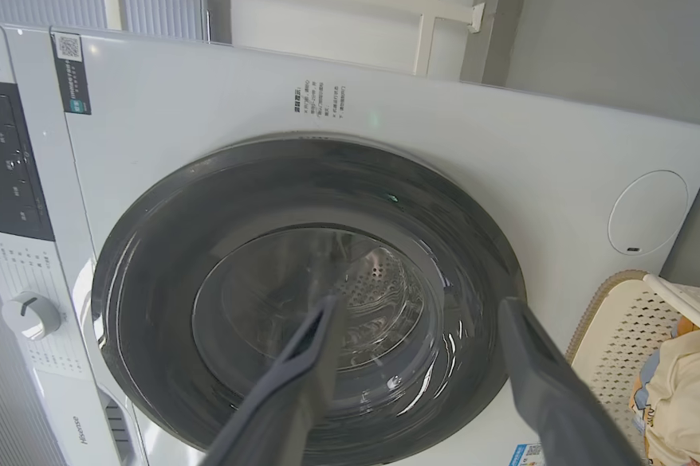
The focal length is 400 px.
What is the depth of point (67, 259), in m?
0.39
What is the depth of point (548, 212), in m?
0.43
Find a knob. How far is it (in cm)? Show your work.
Position in the image: (28, 315)
Edge pixels: (19, 294), (44, 336)
Size in the image = sqrt((44 - 19)**2 + (336 - 294)**2) = 49 px
True size ~ 5.2 cm
Distance = focal length * true size / size in the image = 400 * 5.2 / 49 = 42.4 cm
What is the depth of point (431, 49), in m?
1.13
